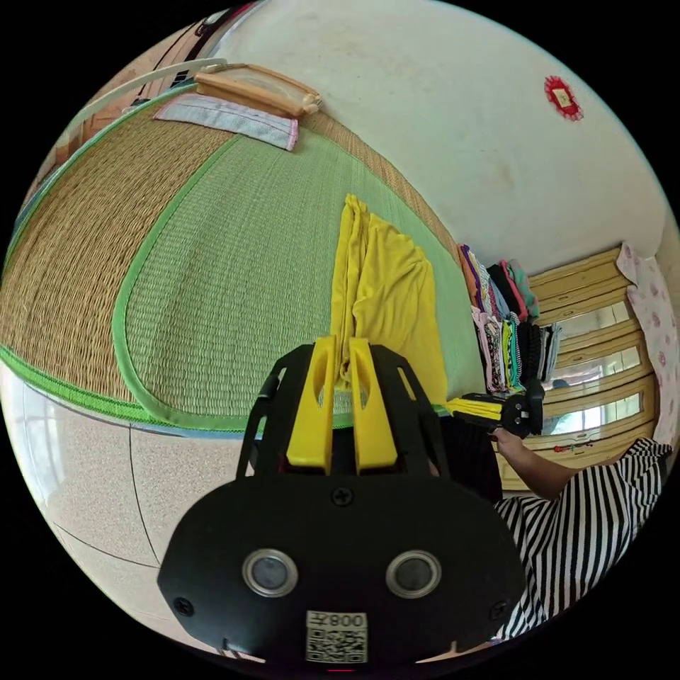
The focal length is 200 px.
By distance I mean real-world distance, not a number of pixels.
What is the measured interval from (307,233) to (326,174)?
0.762 ft

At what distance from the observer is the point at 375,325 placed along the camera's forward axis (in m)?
0.332

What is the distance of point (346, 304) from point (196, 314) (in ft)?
0.665

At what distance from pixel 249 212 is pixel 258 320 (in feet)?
0.550

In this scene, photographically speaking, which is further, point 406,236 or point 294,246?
point 406,236

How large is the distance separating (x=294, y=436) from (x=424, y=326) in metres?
0.460

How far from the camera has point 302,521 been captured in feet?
0.134

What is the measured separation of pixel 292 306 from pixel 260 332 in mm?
59

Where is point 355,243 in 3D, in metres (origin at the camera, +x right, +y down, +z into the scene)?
(0.027, -0.195, 0.346)

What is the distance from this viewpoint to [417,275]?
1.574 feet

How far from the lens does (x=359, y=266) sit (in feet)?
1.139

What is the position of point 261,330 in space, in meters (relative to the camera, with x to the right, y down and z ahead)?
(-0.092, -0.019, 0.218)

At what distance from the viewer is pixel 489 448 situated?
1.699 ft

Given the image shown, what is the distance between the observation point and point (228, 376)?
183 millimetres

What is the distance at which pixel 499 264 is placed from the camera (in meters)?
1.196

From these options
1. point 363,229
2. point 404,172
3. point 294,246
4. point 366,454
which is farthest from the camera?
point 404,172

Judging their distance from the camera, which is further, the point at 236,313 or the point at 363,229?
the point at 363,229

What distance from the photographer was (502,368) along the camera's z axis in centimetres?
82.2

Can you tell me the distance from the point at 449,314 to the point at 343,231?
0.499 metres

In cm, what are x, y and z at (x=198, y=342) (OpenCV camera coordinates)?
(-14.2, -0.5, 16.8)

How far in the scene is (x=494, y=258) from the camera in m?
1.202

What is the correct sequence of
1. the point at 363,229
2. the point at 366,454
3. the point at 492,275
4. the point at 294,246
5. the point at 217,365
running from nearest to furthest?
1. the point at 366,454
2. the point at 217,365
3. the point at 294,246
4. the point at 363,229
5. the point at 492,275

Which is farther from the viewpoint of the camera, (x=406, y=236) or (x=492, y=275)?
(x=492, y=275)
